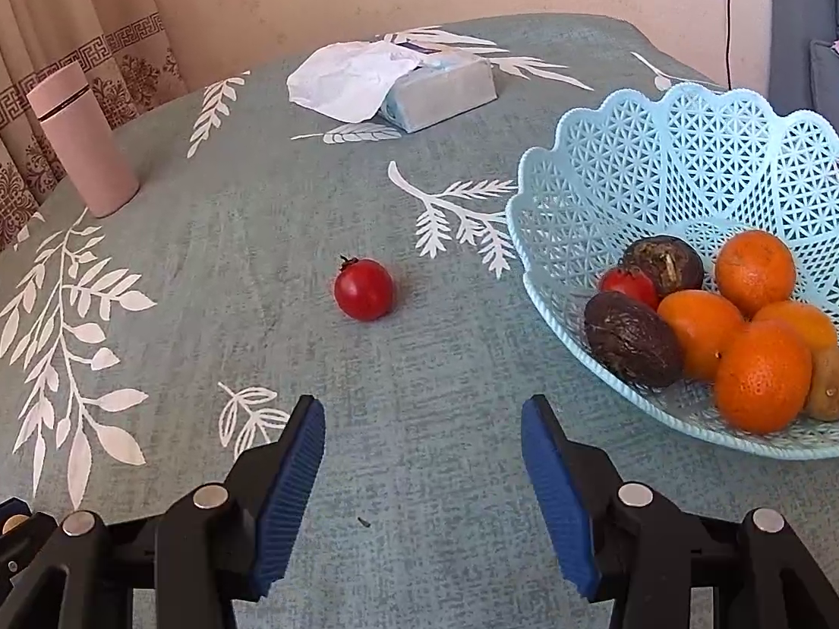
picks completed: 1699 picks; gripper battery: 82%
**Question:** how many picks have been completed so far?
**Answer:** 1699 picks

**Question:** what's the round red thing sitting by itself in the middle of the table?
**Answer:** tomato

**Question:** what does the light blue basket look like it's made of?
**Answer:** plastic, by the look of it

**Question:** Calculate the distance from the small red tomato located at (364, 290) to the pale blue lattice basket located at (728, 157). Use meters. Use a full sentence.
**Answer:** The small red tomato located at (364, 290) and the pale blue lattice basket located at (728, 157) sit about 0.221 meters from each other.

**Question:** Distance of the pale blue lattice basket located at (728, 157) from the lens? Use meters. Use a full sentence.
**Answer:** The pale blue lattice basket located at (728, 157) appears at a camera distance of 0.222 meters.

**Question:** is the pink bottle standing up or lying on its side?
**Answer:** the pink bottle is standing upright.

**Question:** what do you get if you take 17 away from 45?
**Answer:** 45 minus 17 is 28.

